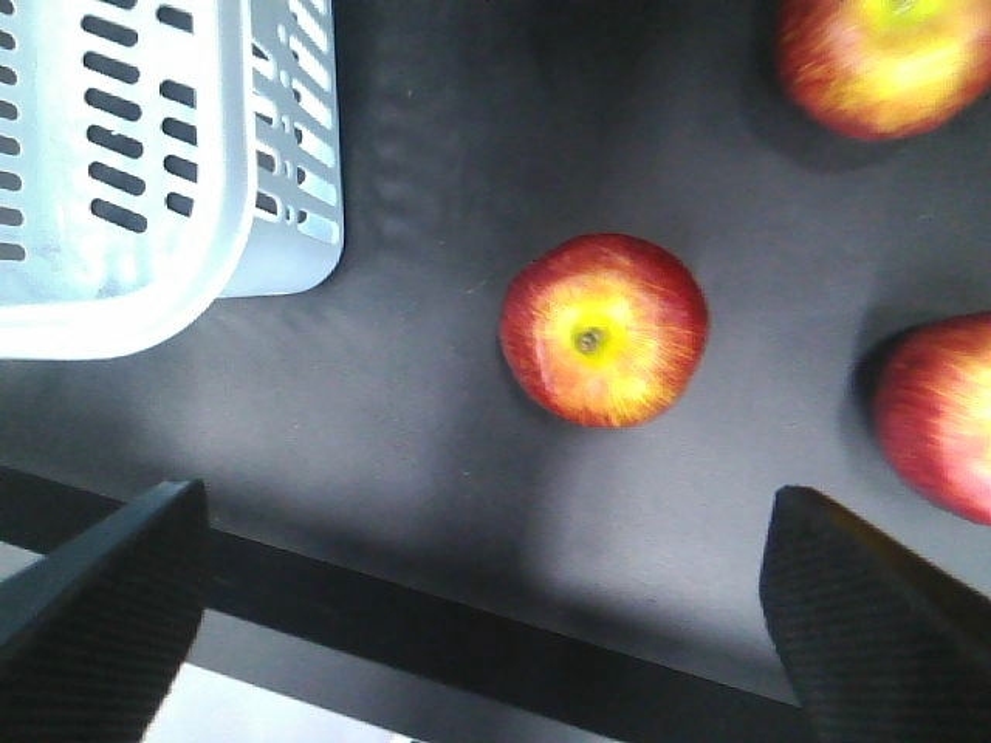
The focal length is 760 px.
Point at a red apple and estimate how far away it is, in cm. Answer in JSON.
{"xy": [934, 386], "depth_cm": 26.6}
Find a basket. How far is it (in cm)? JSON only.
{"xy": [171, 174], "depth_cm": 35.8}
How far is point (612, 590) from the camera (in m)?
0.337
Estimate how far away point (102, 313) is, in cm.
21.7
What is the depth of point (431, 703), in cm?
28.0
